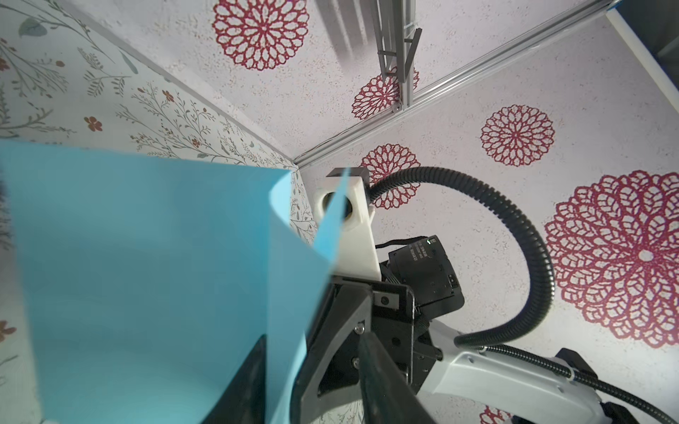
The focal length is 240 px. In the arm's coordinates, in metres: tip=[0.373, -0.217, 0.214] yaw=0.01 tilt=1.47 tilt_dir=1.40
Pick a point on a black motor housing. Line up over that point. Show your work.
Black motor housing: pixel (423, 267)
Going straight down, the gripper lands at: (34, 423)
Gap right in the picture ~ 0.120 m
Gap up in the picture ~ 0.101 m
Picture right, in the arm's axes = (cos(yaw), sin(yaw)) = (cos(0.01), sin(0.01)) = (1.000, 0.010)
Picture up, in the arm's axes = (-sin(yaw), cos(yaw)) = (-0.010, 1.000)
Move = gap right * picture right + gap up * picture up = 0.120 * (1.000, 0.010) + 0.101 * (-0.010, 1.000) = (0.119, 0.102) m
Target = tip + move = (0.373, -0.217) + (0.119, 0.102) = (0.492, -0.115) m
Length of the move = sqrt(0.119**2 + 0.102**2) = 0.157 m
Already lined up (within 0.02 m)? 0.157 >= 0.02, so no
